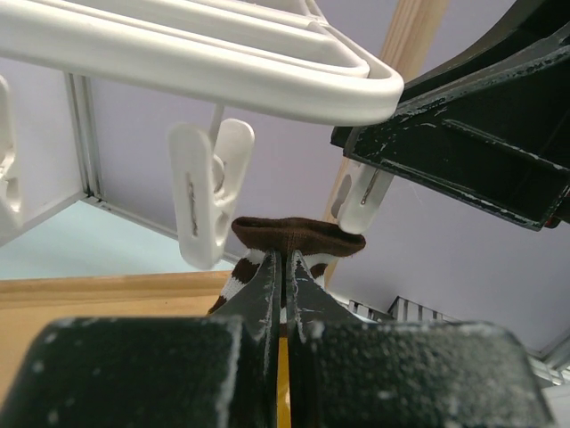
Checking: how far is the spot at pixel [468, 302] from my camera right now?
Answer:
660 mm
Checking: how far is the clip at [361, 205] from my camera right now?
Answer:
157 mm
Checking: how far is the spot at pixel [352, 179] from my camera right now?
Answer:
156 mm
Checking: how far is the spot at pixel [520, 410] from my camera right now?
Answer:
29 mm
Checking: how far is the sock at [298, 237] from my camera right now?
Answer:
145 mm
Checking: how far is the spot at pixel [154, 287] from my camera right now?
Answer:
570 mm
